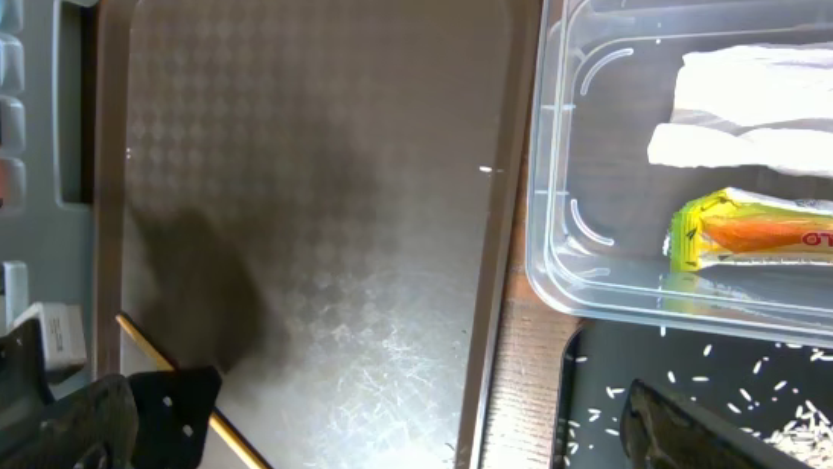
end effector advance needed to reach the thin wooden chopstick at column 256, row 463:
18.4 cm.
end effector advance needed to reach the tray at column 312, row 90:
25.2 cm.
wrist frame vert delta from the gripper's centerline to the tray at column 312, row 90:
Up by 2.7 cm.
up/down move to align with the thin wooden chopstick at column 256, row 463 (tool frame):
Down by 22.3 cm.
the thin wooden chopstick at column 256, row 463 lateral position vs fingertips:
Left by 8.4 cm.
